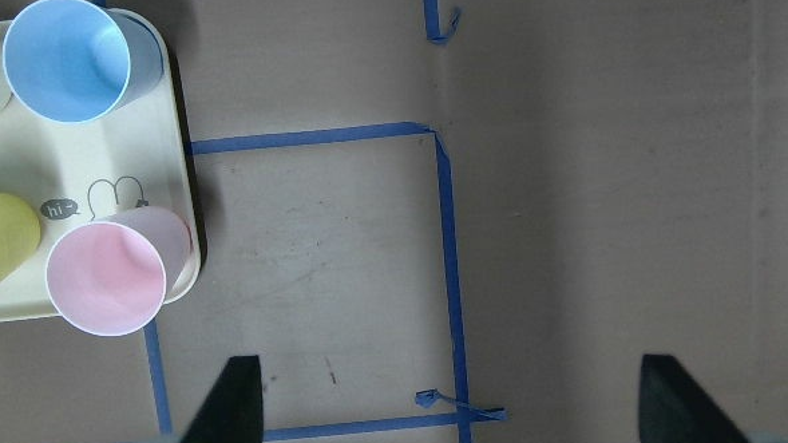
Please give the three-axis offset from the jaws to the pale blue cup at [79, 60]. left 24.7cm, up 8.5cm, forward 28.8cm
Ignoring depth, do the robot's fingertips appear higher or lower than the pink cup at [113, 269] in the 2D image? lower
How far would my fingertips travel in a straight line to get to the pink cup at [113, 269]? approximately 36.5cm
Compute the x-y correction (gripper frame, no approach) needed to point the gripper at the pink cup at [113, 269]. left 22.7cm, down 6.4cm
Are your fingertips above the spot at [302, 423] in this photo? yes
